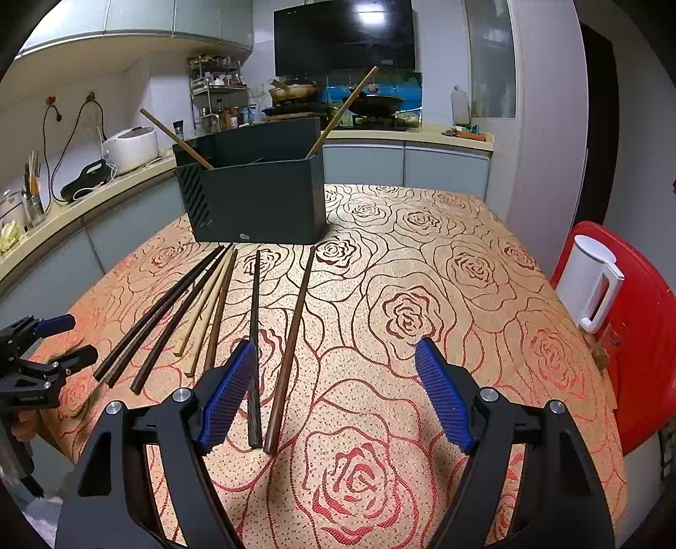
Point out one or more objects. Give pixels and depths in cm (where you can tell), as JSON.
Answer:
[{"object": "dark box", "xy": [258, 194], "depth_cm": 31.0}, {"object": "red stool", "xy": [638, 338]}, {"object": "white jug", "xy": [590, 283]}]

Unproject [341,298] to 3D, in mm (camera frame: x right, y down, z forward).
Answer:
(5, 21, 249)

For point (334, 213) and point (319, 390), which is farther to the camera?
point (334, 213)

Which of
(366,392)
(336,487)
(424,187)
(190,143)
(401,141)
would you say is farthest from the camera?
(424,187)

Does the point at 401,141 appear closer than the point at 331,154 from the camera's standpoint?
Yes

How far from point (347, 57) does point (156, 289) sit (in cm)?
155.4

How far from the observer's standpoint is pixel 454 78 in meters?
1.088

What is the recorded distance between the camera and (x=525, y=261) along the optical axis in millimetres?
289

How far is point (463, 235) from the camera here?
355 millimetres

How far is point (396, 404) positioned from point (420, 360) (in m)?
0.069

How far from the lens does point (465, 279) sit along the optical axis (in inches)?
10.38

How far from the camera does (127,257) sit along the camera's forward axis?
35.6 centimetres

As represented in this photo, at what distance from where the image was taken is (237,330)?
21.6 centimetres

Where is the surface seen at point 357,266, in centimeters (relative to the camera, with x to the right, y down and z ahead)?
(2.5, -1.2, 29.3)

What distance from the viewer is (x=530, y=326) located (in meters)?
0.196

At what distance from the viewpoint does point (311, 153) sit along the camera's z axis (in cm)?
30.0

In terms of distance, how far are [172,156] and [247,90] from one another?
0.816 metres

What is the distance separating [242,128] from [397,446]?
1.270 feet
